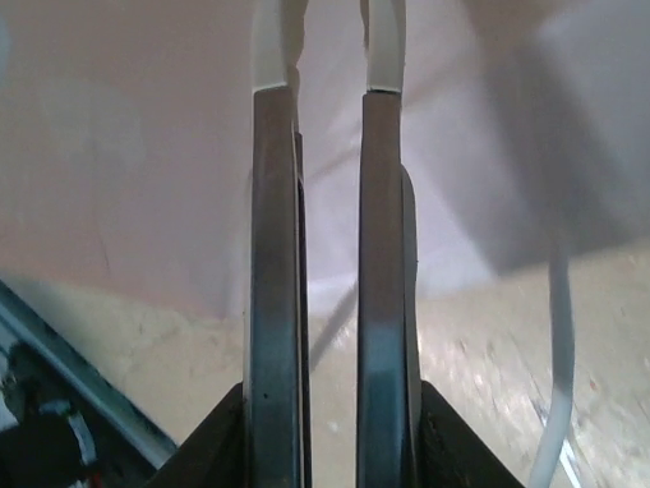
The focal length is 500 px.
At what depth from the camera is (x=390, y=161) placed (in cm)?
8.8

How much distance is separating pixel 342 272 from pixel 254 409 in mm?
176

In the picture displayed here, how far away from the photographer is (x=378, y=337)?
0.263 feet

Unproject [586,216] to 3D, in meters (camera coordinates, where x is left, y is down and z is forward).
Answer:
(-0.100, -0.010, 0.190)

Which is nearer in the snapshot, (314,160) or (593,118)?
(593,118)

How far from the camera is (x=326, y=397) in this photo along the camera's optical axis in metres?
0.266

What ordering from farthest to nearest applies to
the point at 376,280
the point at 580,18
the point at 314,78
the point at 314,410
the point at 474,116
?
the point at 314,410
the point at 314,78
the point at 474,116
the point at 580,18
the point at 376,280

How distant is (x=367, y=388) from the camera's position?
78 mm

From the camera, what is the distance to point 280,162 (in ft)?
0.274

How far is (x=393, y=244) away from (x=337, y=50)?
0.177 meters

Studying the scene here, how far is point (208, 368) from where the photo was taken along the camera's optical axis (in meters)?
0.311

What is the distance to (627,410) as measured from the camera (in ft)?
0.628

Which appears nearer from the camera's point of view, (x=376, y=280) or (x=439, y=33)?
(x=376, y=280)

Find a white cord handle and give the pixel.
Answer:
(558, 382)

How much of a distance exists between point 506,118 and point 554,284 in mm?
69

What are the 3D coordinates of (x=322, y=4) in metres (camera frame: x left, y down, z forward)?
(0.001, -0.114, 0.236)

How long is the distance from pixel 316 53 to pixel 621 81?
13.2cm

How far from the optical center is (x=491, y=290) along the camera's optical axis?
0.213 m
